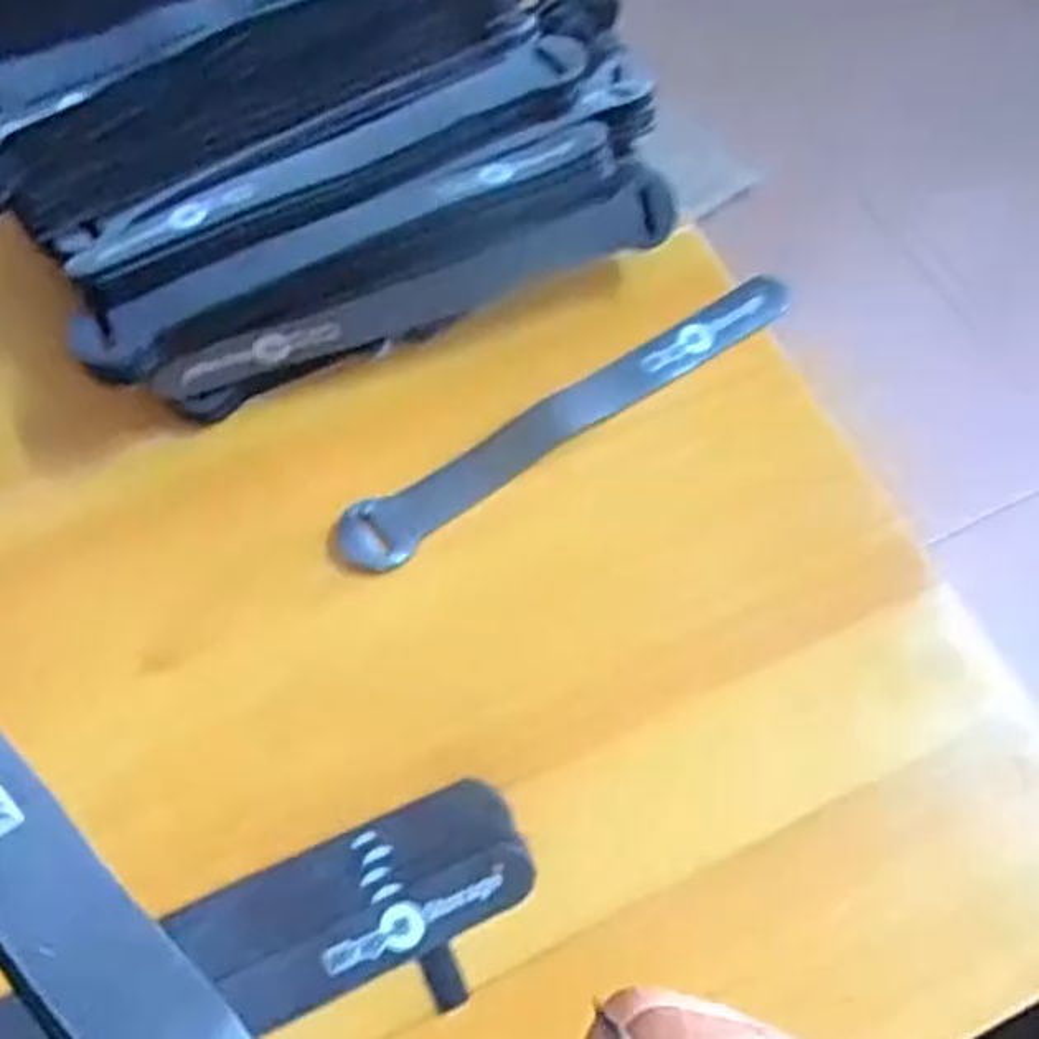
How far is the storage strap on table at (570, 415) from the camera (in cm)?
39.0
